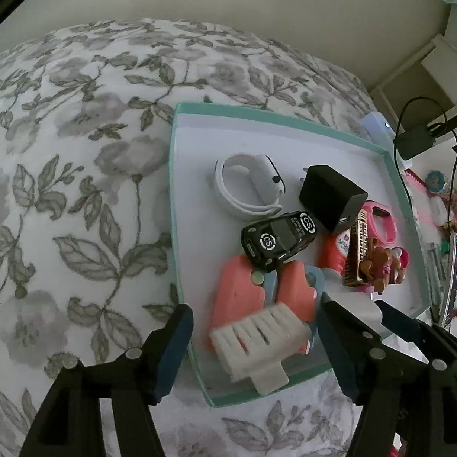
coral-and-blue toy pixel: (255,292)
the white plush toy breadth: No white plush toy in view.
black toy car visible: Yep.
